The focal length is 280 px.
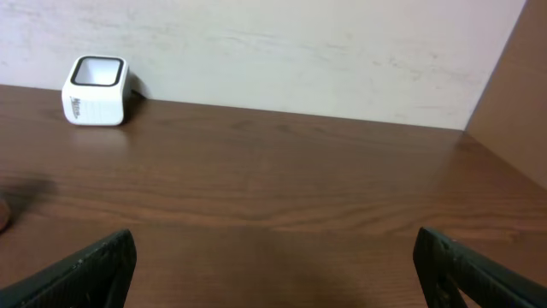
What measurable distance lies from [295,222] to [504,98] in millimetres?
551

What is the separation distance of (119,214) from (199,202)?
0.088 meters

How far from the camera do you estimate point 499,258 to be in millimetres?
320

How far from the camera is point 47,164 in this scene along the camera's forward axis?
1.194ft

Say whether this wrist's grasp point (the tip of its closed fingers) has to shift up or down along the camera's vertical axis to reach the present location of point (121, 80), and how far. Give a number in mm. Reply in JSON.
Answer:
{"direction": "up", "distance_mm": 156}

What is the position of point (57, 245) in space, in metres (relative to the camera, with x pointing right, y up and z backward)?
(-0.207, -0.089, -0.266)

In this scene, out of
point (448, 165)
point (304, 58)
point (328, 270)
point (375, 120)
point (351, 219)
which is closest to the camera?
point (328, 270)

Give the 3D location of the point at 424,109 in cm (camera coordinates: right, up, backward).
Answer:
(35.4, 9.9, -63.7)

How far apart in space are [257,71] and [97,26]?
30.8cm

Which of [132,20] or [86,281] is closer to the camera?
[86,281]

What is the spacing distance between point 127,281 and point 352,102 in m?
0.597

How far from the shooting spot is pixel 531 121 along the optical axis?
0.514m

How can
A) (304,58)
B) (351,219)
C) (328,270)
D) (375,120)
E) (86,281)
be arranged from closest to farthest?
(86,281) → (328,270) → (351,219) → (304,58) → (375,120)

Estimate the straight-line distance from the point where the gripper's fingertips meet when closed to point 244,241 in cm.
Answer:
21.2

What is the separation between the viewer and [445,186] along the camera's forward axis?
0.436 meters

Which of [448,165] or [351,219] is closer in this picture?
[351,219]

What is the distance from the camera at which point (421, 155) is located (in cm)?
51.7

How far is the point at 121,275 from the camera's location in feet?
0.274

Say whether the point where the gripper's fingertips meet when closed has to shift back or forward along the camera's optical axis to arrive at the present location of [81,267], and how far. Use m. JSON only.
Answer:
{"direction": "back", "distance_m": 0.025}

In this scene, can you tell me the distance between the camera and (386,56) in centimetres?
56.9

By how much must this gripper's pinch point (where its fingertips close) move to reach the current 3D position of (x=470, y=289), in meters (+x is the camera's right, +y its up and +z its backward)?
(0.051, 0.000, 0.025)

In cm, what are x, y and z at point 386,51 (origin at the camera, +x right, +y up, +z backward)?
(23.7, 20.7, -56.5)

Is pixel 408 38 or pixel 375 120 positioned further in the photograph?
pixel 375 120

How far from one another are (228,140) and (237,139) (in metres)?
0.015

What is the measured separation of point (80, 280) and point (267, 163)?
363 mm

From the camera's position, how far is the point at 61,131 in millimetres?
437

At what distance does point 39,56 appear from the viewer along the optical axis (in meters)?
0.532
